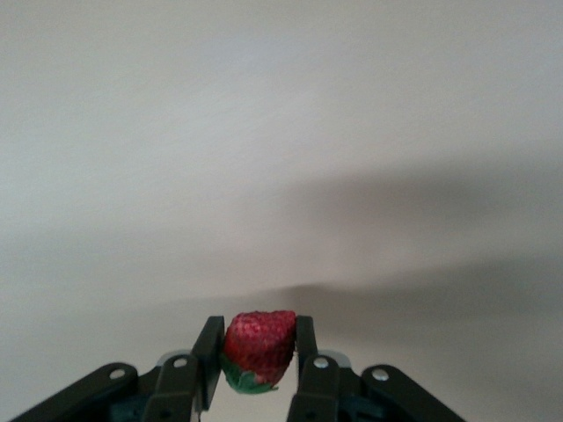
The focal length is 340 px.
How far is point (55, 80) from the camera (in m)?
0.204
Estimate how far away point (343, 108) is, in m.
0.180
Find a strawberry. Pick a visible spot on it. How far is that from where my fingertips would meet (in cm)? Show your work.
Where the fingertips would meet: at (261, 336), depth ≈ 16.4 cm
Strawberry: at (258, 348), depth ≈ 13.6 cm
Forward = object depth − fingertip depth = 13.6 − 16.4 = -2.8 cm
Right of the fingertips ≈ 0.1 cm
Down from the fingertips ≈ -0.5 cm
Distance = √(forward² + right² + down²) = √((-2.8)² + 0.1² + (-0.5)²) = 2.8 cm
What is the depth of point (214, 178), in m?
0.199
